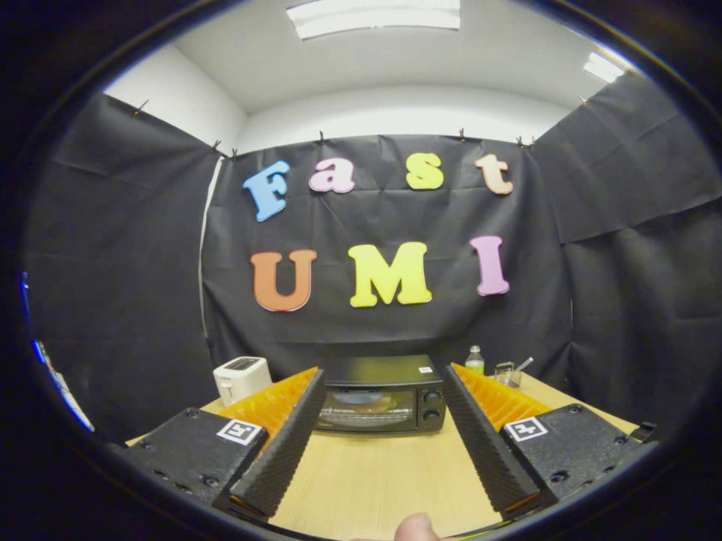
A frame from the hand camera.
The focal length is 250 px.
[request] i need the depth for point (260,335)
[reply] That's 41.0 inches.
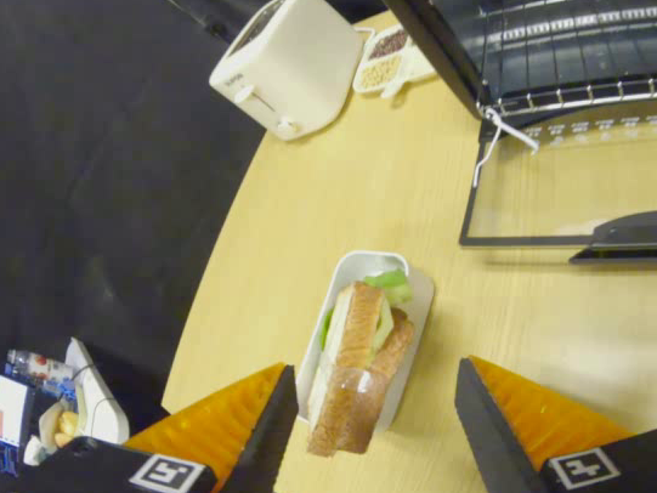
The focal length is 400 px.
[request] i need the depth for the sandwich located at (360,367)
[reply] That's 7.2 inches.
